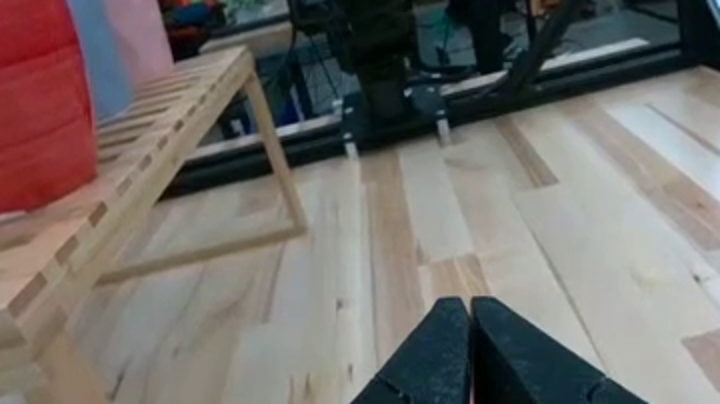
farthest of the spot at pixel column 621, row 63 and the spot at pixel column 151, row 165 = spot at pixel column 621, row 63
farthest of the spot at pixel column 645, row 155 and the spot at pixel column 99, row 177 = spot at pixel column 645, row 155
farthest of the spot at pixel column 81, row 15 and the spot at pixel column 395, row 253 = spot at pixel column 395, row 253
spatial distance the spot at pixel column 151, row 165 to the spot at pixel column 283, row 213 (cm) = 35.6
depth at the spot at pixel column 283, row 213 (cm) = 64.0
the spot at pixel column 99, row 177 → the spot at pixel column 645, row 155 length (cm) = 44.9
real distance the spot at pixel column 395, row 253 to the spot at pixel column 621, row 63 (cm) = 41.3
